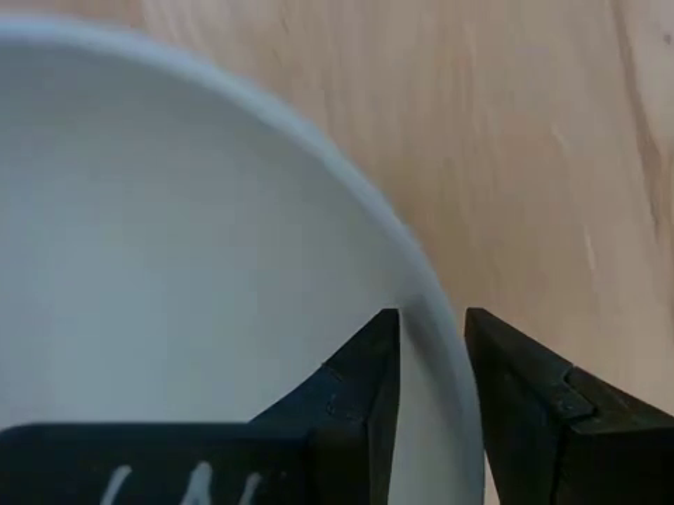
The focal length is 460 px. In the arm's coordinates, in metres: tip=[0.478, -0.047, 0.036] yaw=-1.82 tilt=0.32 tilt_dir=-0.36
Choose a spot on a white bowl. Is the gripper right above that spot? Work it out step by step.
White bowl: pixel (177, 250)
Spot straight below the gripper: (422, 312)
Offset right in the image ≈ -0.072 m
Offset up in the image ≈ 0.020 m
Image right, in the arm's axes = (cos(yaw), sin(yaw)) = (cos(-1.82), sin(-1.82)) = (-0.247, -0.969)
Image up, in the arm's axes = (-sin(yaw), cos(yaw)) = (0.969, -0.247)
Move = offset right * image right + offset up * image up = -0.072 * (-0.247, -0.969) + 0.020 * (0.969, -0.247) = (0.037, 0.065) m
Target = tip + move = (0.478, -0.047) + (0.037, 0.065) = (0.515, 0.018) m
Distance to move = sqrt(0.037^2 + 0.065^2) = 0.075 m
Lined up (within 0.02 m)? 0.075 >= 0.02, so no
